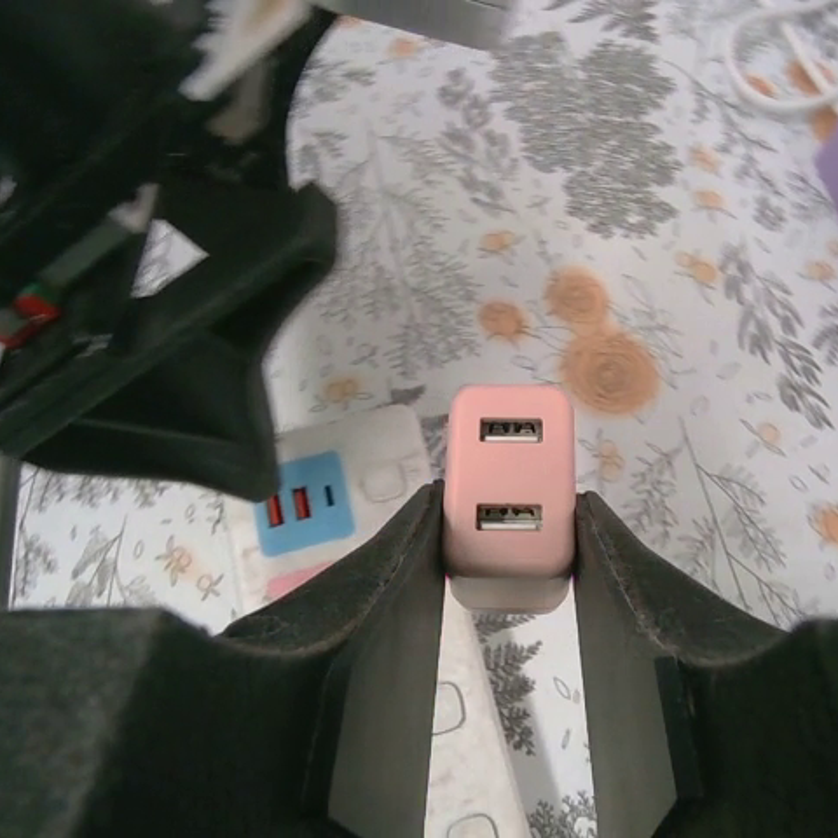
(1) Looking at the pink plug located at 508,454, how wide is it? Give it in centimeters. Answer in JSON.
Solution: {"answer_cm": 2.5}
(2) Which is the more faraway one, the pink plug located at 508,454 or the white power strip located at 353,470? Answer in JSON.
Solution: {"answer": "white power strip"}
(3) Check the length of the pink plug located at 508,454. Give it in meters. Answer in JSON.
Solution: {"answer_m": 0.046}
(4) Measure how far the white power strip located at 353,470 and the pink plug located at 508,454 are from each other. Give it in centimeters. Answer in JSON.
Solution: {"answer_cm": 14.3}
